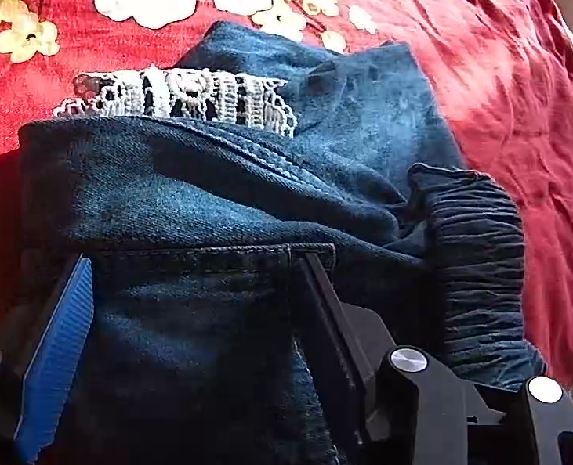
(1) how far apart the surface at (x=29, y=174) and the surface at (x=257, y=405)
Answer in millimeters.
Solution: 80 mm
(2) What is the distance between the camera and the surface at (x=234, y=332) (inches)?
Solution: 4.4 in
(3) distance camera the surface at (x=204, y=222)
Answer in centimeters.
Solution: 11.5 cm
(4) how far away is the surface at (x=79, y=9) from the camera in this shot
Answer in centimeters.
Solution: 16.4 cm
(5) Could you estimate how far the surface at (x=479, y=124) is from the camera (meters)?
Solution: 0.263 m
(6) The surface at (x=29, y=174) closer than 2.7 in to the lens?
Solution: nope
